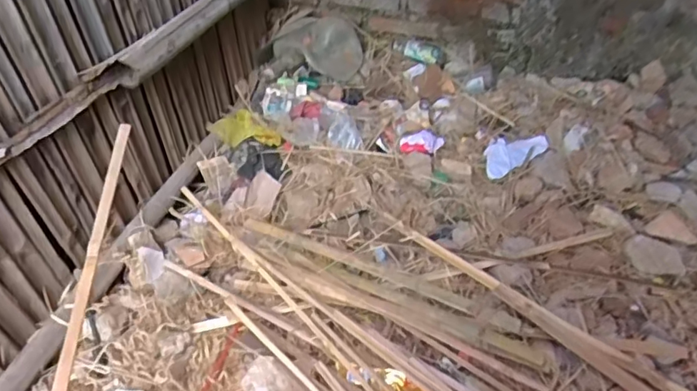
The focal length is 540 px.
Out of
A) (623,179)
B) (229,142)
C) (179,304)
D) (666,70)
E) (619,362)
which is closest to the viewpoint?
(619,362)

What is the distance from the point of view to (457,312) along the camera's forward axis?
945 mm

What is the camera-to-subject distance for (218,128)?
136.7 cm

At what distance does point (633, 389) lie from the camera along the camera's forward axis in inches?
32.50

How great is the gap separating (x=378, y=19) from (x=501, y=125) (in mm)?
534

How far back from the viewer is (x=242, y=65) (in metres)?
1.502

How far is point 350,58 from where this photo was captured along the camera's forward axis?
1.579 meters

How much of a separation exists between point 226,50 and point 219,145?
0.273 meters

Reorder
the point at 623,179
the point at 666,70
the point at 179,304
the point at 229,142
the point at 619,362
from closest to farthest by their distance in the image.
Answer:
1. the point at 619,362
2. the point at 179,304
3. the point at 623,179
4. the point at 229,142
5. the point at 666,70

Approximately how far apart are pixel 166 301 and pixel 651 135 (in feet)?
3.877

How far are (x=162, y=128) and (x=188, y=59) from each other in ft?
0.594

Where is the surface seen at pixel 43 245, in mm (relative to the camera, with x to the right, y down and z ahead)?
(-506, 84, 898)

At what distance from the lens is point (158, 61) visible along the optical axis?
1.037m

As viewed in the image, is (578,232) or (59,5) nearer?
(59,5)

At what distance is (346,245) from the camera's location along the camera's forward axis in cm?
106.7

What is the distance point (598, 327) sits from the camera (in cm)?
93.8

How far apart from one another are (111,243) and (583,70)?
1.341 meters

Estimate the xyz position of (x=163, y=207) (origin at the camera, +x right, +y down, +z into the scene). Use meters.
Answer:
(-0.382, 0.026, 1.114)

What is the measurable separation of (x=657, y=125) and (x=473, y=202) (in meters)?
0.582

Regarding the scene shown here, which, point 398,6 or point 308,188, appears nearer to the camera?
point 308,188

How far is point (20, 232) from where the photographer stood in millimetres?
856

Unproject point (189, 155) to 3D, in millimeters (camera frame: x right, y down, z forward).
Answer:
(-370, -94, 1258)

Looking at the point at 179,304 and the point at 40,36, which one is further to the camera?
the point at 179,304
